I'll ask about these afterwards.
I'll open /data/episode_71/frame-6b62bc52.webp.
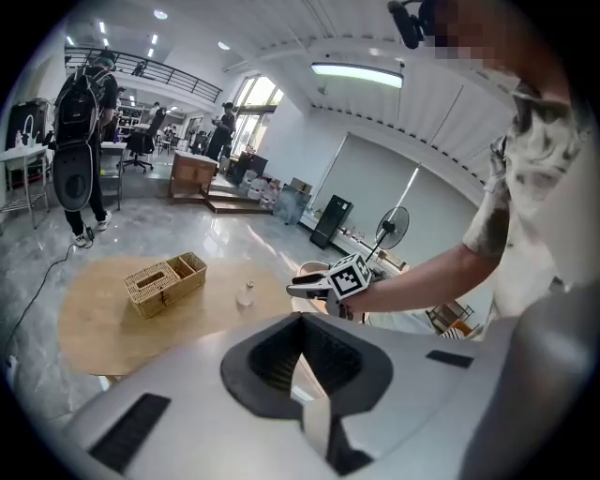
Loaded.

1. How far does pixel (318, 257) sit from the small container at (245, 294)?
6.6 ft
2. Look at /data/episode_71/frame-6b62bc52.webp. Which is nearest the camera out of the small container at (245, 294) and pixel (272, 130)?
the small container at (245, 294)
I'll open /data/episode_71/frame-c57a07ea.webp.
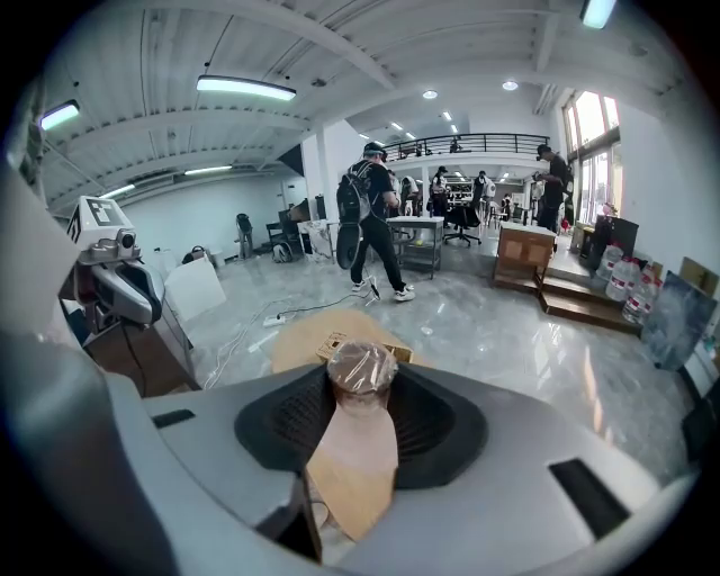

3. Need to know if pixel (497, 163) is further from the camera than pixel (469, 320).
yes
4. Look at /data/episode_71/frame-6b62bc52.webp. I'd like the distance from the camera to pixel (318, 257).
8.2 ft
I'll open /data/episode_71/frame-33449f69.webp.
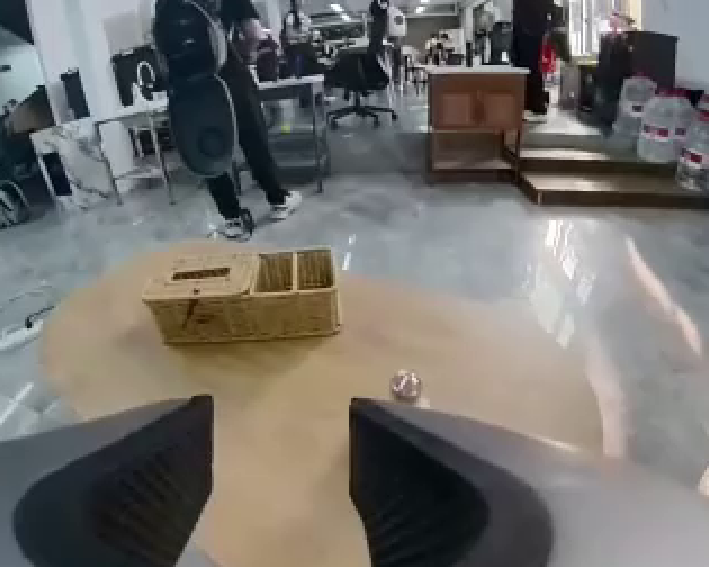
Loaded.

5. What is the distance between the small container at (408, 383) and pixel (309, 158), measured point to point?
7.7 ft
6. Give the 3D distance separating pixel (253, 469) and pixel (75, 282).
5.9 ft
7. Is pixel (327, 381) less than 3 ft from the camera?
yes
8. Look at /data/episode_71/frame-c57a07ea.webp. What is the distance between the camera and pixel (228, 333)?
4.9 ft
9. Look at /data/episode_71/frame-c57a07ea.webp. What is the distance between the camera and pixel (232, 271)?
11.7 ft
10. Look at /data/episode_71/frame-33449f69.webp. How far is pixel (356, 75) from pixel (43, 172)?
10.2 ft
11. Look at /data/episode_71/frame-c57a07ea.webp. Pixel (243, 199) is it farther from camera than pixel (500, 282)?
yes
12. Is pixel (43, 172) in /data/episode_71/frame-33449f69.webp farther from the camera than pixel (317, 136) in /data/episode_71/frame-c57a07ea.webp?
no
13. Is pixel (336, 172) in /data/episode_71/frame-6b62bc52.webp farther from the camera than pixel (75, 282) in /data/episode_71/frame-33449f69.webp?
yes
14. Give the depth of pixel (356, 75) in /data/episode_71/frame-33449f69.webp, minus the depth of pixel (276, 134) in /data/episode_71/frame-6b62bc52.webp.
-2.8 ft
